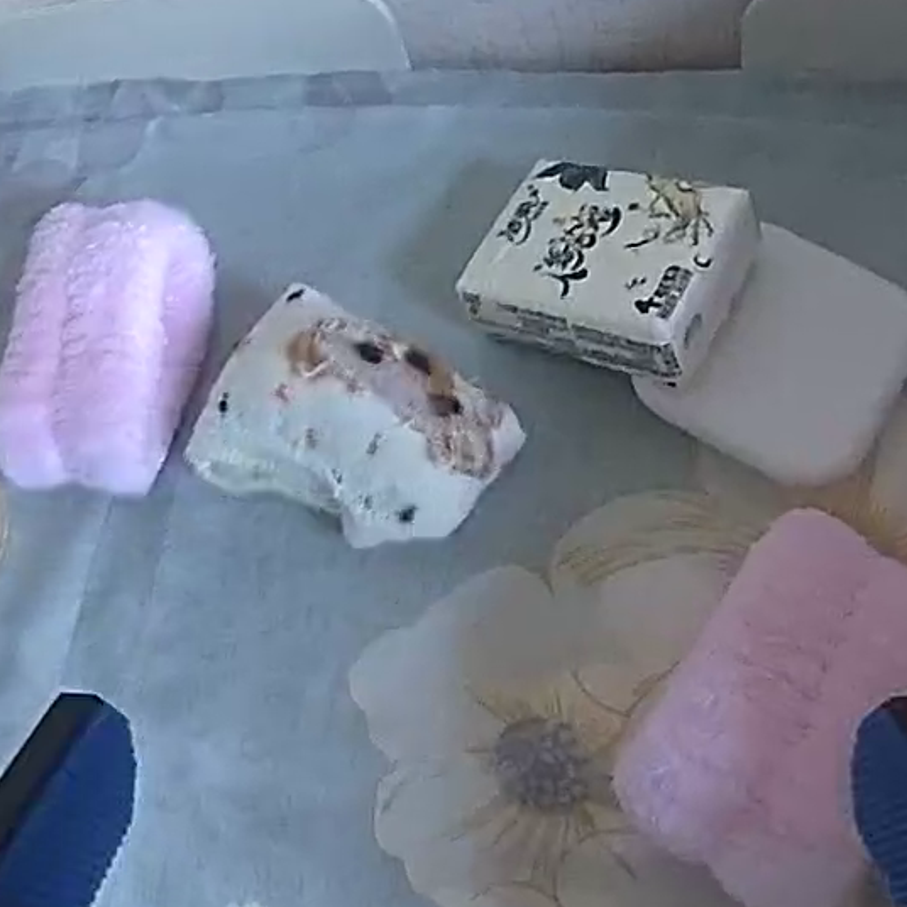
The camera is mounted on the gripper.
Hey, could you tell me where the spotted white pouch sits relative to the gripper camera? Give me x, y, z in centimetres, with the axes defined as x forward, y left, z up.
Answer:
(22.8, 2.6, 0.3)
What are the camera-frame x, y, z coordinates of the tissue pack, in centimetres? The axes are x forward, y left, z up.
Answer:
(23.1, -2.8, 3.6)
